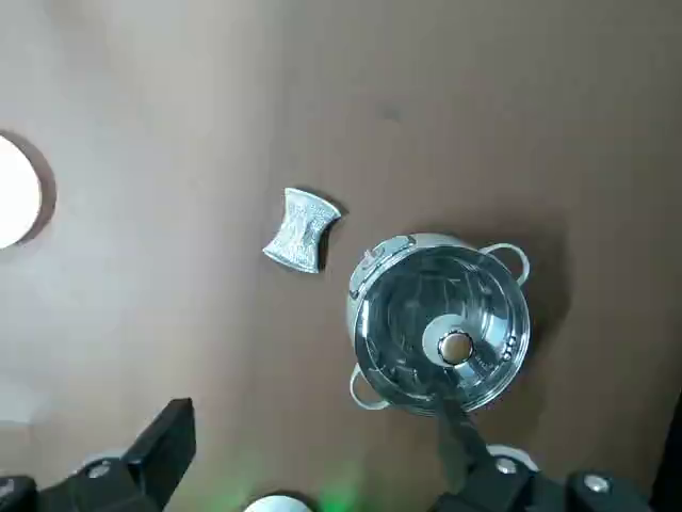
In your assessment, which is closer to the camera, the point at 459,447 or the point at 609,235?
the point at 459,447

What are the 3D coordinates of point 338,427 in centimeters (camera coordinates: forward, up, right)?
(71.6, -29.5, -0.7)

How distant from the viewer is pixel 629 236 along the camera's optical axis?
0.684 m

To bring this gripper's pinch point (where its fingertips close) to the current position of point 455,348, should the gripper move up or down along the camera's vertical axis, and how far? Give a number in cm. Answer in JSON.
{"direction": "down", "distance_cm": 5.5}

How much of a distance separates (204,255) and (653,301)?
0.763m

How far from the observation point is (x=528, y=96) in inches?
25.47

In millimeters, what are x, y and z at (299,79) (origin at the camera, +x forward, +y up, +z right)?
(632, 274, -65)

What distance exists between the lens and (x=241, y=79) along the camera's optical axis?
62.9cm

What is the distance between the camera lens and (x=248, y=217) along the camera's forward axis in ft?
2.163

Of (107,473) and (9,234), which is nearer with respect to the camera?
(107,473)

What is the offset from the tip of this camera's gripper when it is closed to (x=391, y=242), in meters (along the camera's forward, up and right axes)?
(0.448, 0.077, 0.080)

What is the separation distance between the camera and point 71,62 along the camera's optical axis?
618 mm

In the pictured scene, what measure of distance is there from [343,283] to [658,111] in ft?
1.888

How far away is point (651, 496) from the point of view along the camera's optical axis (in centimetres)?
75.5

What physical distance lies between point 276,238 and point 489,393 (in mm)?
388

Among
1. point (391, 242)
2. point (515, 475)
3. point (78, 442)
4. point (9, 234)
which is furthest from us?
point (78, 442)

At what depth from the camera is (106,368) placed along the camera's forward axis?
0.687 metres

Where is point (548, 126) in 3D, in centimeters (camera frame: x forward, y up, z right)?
(65.5, 21.0, 32.9)

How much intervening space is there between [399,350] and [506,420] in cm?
25.3

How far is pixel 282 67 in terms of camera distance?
2.063 feet

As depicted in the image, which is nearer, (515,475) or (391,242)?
(515,475)

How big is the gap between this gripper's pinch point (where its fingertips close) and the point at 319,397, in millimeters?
582

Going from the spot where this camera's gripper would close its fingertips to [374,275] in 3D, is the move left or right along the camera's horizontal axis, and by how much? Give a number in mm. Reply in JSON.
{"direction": "right", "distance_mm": 51}

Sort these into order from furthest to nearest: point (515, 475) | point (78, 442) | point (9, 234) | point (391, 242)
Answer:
point (78, 442), point (9, 234), point (391, 242), point (515, 475)

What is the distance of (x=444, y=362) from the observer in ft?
1.663

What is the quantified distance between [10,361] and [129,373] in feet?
0.638

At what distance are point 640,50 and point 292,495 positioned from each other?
0.938 meters
